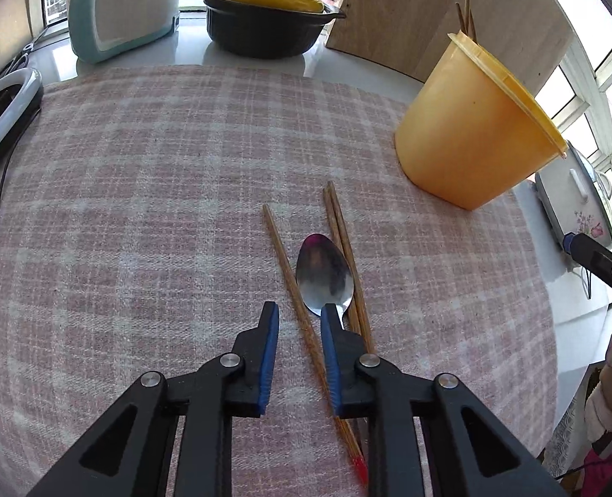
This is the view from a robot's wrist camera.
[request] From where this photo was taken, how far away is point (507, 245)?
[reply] About 10.2 inches
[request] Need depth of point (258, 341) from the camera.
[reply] About 3.4 inches
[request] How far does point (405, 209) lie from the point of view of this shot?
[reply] About 8.4 inches
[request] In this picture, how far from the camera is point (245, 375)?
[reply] About 2.8 inches
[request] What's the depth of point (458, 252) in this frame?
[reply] About 8.5 inches
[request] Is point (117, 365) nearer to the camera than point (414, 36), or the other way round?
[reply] Point (117, 365)
